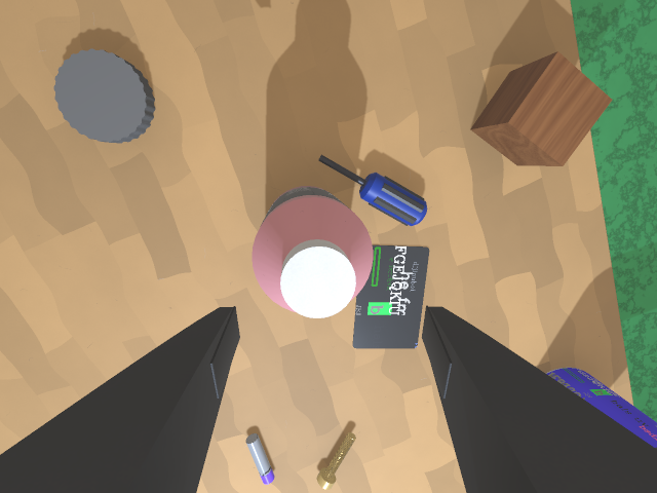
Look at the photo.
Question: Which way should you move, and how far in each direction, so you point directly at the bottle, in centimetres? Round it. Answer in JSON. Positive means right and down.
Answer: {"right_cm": -1, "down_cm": -1}

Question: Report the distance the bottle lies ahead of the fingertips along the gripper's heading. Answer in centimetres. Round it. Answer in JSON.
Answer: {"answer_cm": 2}

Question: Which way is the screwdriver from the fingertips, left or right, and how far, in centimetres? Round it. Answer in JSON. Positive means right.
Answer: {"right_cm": 4}

